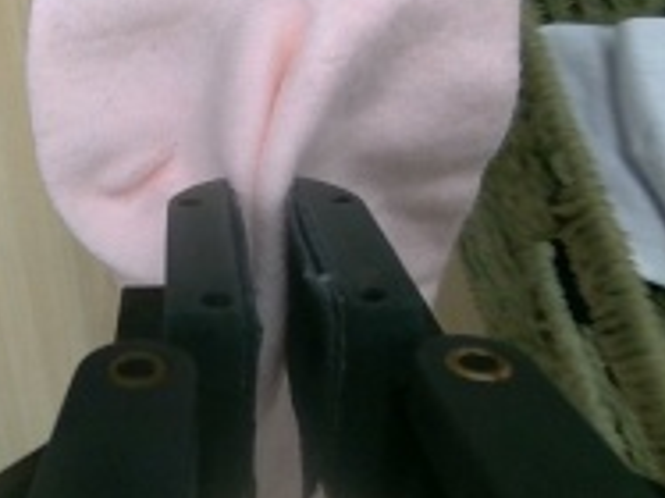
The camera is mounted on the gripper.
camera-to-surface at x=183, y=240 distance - 9.0 centimetres.
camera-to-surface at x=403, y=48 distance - 12.4 centimetres.
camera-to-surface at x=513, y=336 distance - 25.7 centimetres.
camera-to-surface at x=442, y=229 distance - 16.0 centimetres.
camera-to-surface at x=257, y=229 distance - 11.3 centimetres.
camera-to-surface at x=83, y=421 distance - 6.1 centimetres.
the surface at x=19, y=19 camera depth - 30.4 centimetres.
